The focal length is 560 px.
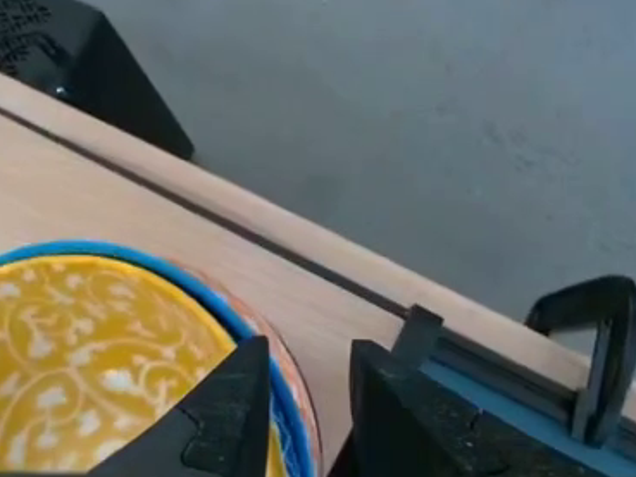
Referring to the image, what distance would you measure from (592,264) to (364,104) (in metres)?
0.554

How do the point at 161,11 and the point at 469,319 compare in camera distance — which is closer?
the point at 469,319

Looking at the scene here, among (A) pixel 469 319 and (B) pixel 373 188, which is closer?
(A) pixel 469 319

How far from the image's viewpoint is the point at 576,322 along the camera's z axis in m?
0.369

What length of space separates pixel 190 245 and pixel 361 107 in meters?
1.038

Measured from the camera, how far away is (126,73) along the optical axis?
86.0cm

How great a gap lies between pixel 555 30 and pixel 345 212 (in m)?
0.601

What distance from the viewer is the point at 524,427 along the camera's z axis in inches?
13.05

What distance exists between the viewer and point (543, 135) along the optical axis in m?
1.198

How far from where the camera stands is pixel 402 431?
0.074 metres

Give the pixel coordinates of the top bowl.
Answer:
[28,383]

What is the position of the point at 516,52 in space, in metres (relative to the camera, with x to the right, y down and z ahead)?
(0.414, -0.393, 1.243)

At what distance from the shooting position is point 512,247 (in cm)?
114.0

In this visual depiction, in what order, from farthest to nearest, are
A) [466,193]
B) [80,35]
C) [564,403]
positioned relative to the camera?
[466,193]
[80,35]
[564,403]

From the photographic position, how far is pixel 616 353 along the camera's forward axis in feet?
1.044

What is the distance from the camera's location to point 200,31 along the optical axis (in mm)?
1260

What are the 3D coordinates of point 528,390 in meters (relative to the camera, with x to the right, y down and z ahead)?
(0.120, 0.088, 0.330)

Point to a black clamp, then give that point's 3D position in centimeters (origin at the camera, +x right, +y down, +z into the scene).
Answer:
[597,359], at (15.7, 6.9, 32.8)

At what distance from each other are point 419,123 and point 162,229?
1.043 m
